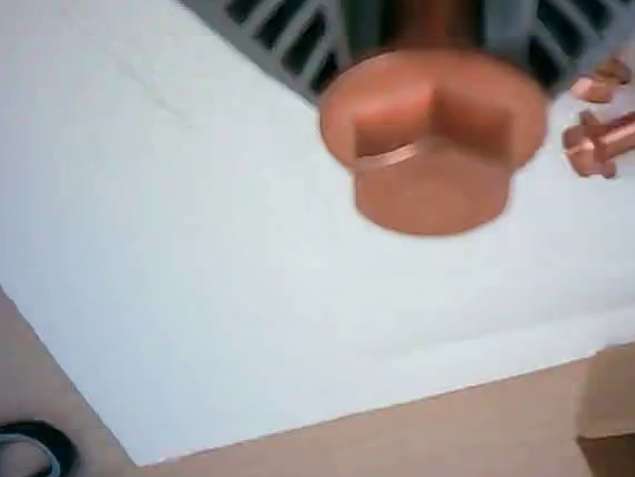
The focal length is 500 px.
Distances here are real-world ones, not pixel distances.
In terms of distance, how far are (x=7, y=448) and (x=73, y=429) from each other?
0.030 m

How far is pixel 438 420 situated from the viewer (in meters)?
0.241

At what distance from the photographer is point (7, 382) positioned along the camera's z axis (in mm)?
258

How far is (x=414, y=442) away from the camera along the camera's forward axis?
248 mm

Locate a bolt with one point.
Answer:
[433, 132]

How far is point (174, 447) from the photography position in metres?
0.256

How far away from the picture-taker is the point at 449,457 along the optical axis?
0.805 feet

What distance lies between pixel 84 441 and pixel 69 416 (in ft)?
0.051

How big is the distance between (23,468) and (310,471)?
14.0 centimetres

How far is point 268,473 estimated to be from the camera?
0.855 feet

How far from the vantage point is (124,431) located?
0.831ft

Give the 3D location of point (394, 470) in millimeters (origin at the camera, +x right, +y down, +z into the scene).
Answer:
(38, 114, 252)

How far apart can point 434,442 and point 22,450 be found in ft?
0.661

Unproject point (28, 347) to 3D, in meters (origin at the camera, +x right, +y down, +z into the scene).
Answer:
(-0.155, 0.059, 0.268)

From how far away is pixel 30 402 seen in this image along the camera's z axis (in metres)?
0.257
